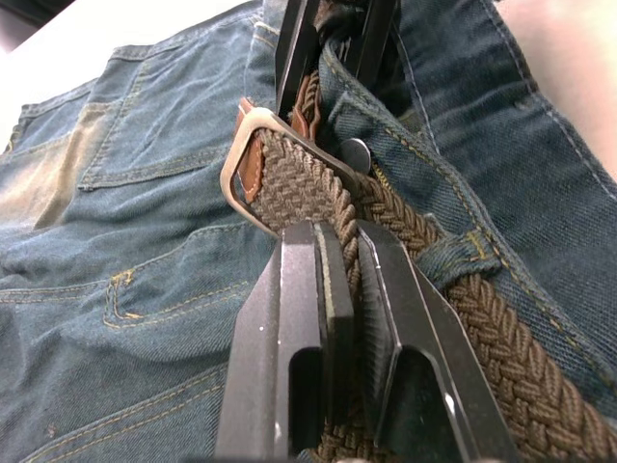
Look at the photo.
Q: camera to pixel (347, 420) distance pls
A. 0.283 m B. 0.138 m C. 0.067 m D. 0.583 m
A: C
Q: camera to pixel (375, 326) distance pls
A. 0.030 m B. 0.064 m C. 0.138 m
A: B
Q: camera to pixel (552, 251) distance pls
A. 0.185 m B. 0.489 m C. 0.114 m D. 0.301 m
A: C
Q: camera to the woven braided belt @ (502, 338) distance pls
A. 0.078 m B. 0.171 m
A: A
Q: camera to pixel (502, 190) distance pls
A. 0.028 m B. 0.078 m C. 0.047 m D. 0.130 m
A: D
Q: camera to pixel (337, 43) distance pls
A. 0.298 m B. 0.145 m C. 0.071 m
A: B
